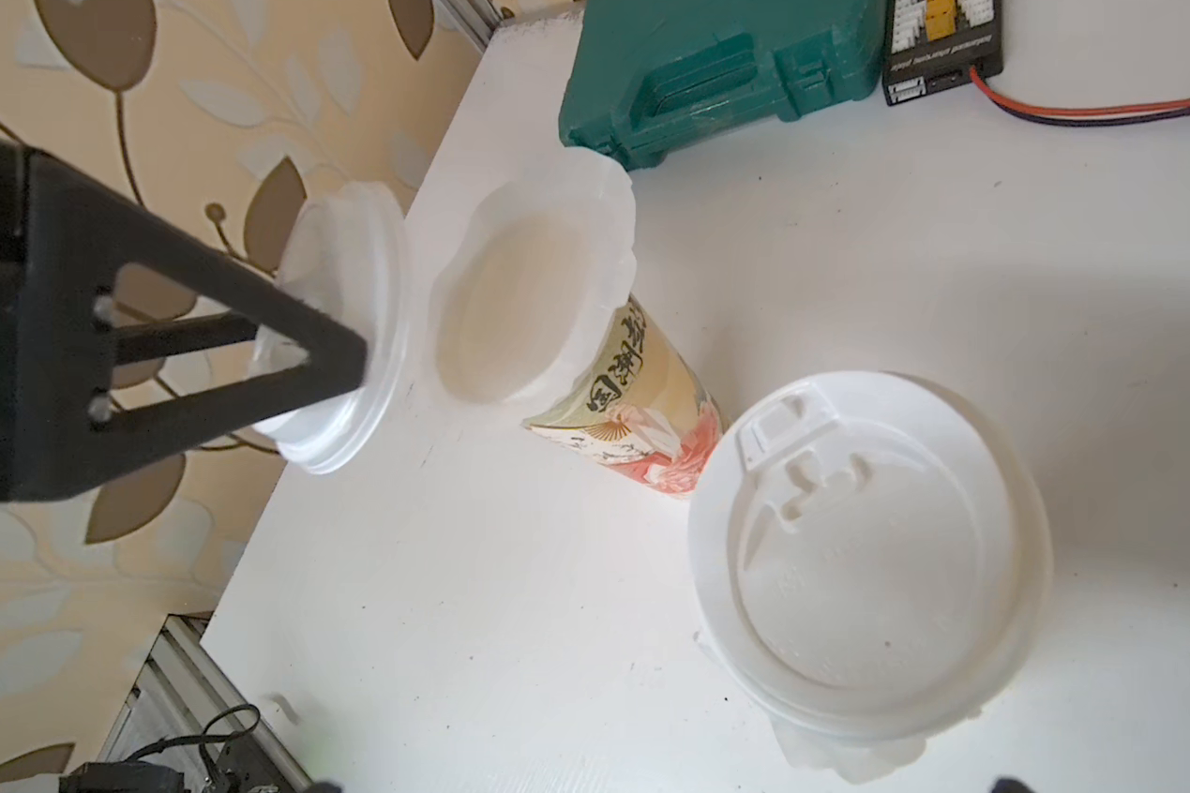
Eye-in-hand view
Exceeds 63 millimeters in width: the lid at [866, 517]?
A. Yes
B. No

A

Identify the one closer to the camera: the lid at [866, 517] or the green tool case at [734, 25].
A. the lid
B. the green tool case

A

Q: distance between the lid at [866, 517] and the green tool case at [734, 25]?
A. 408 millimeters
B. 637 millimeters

A

